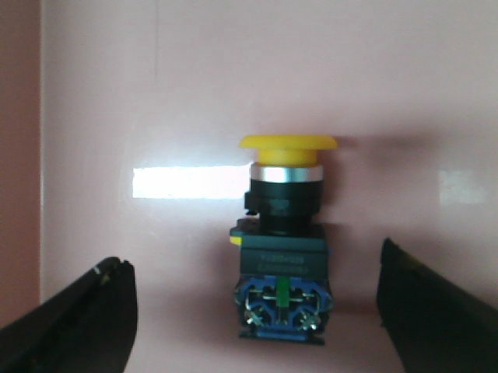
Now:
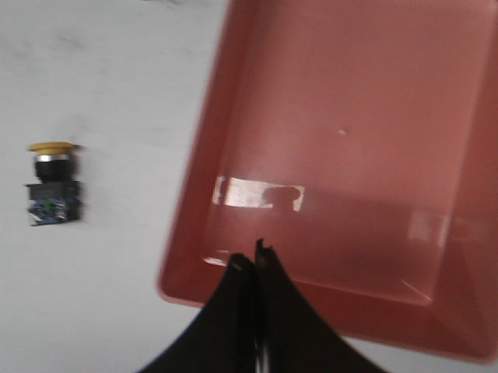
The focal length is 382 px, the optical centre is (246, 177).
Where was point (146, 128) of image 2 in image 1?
out of view
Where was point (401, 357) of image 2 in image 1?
out of view
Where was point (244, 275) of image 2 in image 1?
on the gripper
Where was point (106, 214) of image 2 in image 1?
out of view
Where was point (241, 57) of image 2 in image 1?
out of view
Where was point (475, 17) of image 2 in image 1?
out of view
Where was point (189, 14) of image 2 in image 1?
out of view
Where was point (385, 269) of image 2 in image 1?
out of view
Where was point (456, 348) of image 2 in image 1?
out of view
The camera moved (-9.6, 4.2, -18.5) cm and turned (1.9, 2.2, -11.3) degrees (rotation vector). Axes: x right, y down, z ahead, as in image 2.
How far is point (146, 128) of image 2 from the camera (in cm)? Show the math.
Same point in image 1: out of view, so can't triangulate
Depth ≈ 38.0 cm
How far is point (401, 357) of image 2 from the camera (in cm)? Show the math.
Same point in image 1: out of view, so can't triangulate
Depth ≈ 35.6 cm
